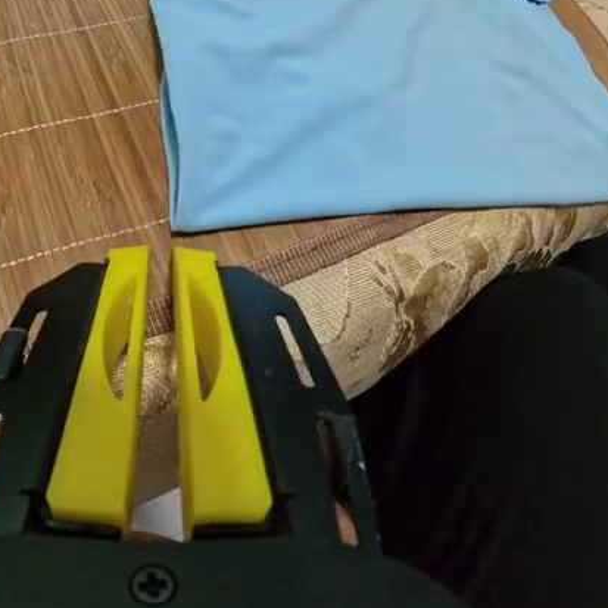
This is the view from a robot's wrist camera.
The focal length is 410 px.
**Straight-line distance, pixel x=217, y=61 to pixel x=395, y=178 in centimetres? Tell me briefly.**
Estimated: 12.3 cm.

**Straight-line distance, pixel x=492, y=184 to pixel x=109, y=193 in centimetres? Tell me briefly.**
Estimated: 25.5 cm.

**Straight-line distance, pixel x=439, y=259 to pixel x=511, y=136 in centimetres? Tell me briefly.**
Estimated: 15.8 cm.

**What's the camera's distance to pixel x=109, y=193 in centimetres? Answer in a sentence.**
The camera is 17.3 cm from pixel x=109, y=193.

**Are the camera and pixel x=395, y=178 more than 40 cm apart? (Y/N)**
N

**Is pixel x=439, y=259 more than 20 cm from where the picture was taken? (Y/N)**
Y

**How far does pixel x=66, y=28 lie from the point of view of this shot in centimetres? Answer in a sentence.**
I'd say 18.4 cm.

